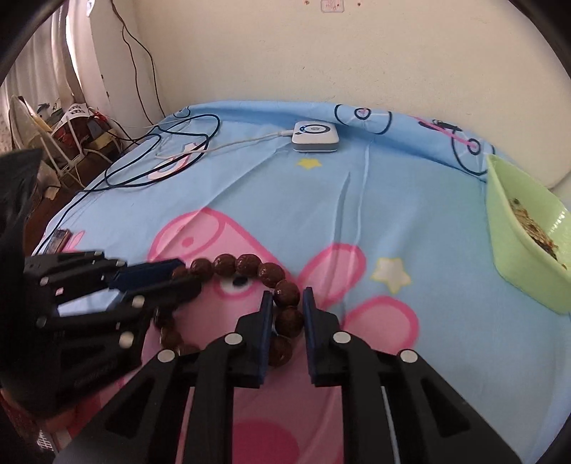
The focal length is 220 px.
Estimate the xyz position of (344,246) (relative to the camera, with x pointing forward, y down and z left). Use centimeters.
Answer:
(15.5, 0.2, -4.1)

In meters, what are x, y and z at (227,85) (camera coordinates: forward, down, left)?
(0.349, -0.324, 0.123)

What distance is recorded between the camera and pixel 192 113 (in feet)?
1.380

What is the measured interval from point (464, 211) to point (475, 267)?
0.070m

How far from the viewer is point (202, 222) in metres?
0.188

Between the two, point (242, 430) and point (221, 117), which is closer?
point (242, 430)

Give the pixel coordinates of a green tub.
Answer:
(514, 250)

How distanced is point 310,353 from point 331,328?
0.015m

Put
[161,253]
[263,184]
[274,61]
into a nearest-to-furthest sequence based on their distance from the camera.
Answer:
[161,253]
[263,184]
[274,61]

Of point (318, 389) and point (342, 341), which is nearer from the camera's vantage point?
point (342, 341)

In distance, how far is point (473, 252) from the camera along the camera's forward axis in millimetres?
136

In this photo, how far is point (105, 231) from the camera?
20.4 centimetres

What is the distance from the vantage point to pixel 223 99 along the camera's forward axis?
1.251 feet

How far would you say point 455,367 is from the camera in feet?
0.286

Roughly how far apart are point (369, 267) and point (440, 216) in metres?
0.097

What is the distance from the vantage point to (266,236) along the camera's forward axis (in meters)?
0.169

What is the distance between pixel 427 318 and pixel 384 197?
0.116 metres

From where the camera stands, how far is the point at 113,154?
0.462 metres
